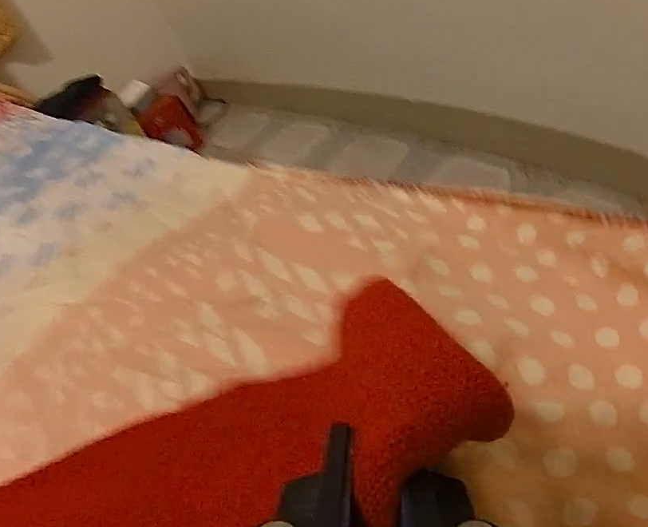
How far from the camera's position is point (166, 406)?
0.660 feet

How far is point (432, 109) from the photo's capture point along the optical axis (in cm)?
120.3

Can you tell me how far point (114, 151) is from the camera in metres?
0.470

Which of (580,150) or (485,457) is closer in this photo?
(485,457)

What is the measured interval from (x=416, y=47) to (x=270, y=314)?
1039 millimetres

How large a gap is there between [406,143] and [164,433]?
126.4 cm

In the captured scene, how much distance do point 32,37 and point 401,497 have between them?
187.6cm

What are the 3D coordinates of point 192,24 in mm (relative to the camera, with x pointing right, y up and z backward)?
(-485, 868, -1582)

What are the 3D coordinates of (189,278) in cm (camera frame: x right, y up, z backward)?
(-7.5, -0.7, -26.5)

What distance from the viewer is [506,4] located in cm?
83.1

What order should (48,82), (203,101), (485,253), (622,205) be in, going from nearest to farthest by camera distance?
(485,253), (622,205), (48,82), (203,101)

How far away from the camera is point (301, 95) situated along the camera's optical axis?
1525mm

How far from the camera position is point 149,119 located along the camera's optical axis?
1.613 metres

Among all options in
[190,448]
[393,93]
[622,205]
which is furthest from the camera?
[393,93]

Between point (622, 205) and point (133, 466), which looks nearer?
point (133, 466)

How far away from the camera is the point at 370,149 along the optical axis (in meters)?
1.369

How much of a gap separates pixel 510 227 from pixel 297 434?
0.458ft

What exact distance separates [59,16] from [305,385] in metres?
1.821

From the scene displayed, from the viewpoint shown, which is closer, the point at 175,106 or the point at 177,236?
the point at 177,236

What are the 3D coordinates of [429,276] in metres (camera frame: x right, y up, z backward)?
(0.047, -0.006, -0.214)

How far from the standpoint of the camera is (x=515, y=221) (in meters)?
0.226

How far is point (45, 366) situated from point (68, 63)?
5.520ft

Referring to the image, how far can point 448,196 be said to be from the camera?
261 mm
